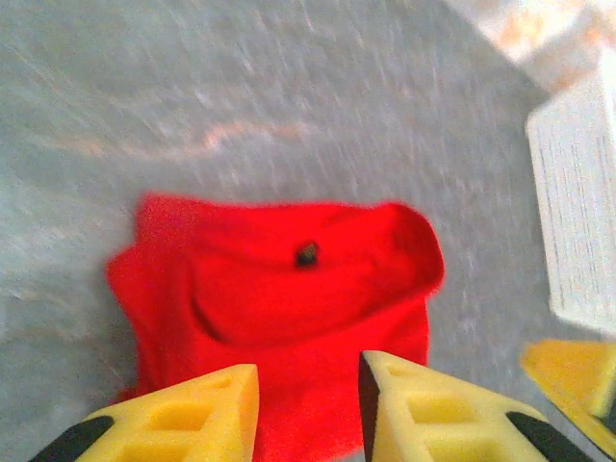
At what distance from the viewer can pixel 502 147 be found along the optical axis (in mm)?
477

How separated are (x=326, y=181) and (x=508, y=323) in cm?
29.1

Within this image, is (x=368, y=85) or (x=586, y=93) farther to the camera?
(x=586, y=93)

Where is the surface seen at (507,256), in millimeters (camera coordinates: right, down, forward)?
(244, 29, 450)

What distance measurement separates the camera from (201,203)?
0.222m

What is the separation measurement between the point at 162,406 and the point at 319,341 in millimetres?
151

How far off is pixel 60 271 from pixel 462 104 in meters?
0.428

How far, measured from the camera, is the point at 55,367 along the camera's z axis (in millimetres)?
189

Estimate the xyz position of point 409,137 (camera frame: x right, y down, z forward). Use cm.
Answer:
(10.5, -9.3, 37.3)

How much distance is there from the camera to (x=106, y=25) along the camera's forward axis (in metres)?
0.224

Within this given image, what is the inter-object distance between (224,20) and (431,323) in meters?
0.310

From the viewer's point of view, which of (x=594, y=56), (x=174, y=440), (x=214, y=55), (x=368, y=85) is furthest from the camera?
(x=594, y=56)

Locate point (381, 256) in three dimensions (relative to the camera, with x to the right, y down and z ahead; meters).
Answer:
(0.058, 0.018, 0.282)

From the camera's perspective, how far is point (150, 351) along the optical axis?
6.98 inches

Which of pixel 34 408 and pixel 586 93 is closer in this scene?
pixel 34 408

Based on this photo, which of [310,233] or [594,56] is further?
[594,56]

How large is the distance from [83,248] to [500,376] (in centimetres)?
42.0

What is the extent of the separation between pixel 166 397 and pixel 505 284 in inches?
17.82

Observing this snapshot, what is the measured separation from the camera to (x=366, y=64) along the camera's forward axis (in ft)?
1.150

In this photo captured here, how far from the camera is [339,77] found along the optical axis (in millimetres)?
329

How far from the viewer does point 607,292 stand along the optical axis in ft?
1.372

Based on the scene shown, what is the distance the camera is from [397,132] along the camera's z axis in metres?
0.364

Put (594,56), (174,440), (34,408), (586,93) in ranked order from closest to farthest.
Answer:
1. (174,440)
2. (34,408)
3. (586,93)
4. (594,56)
